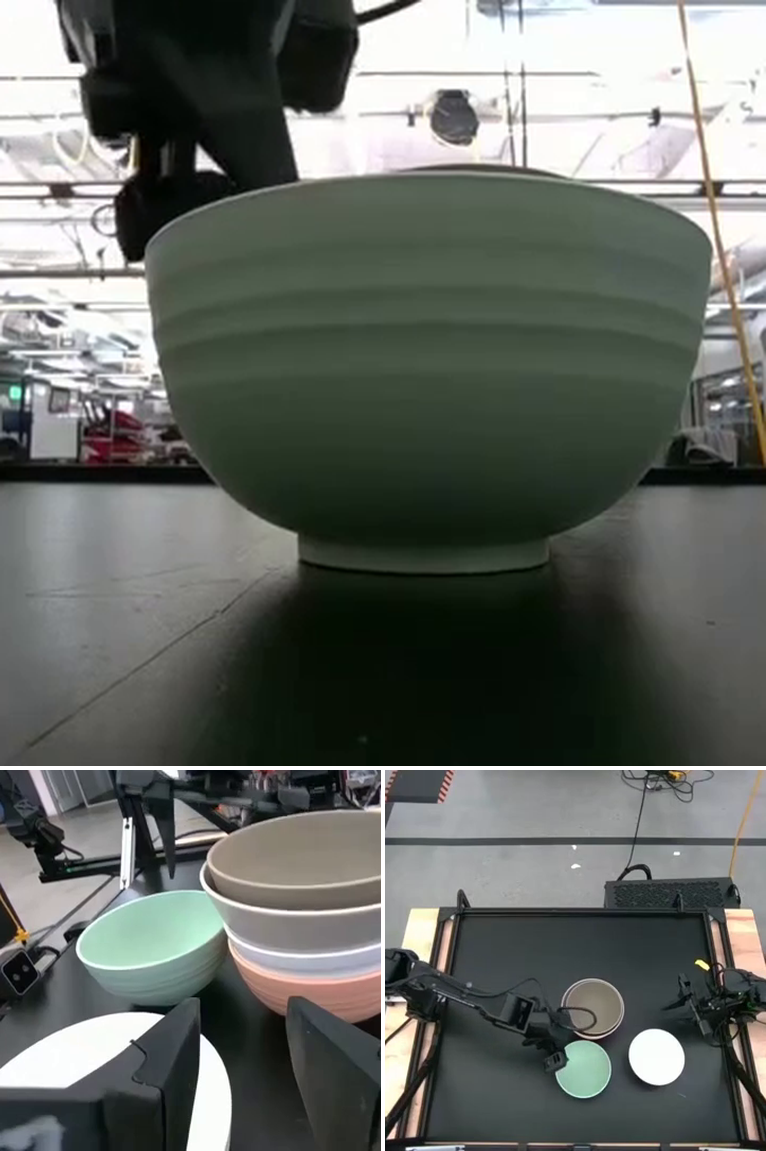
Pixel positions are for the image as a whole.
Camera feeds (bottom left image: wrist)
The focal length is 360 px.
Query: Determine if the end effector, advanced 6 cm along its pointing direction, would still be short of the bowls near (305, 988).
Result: yes
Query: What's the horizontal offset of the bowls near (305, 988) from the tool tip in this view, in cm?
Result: 4.5 cm right
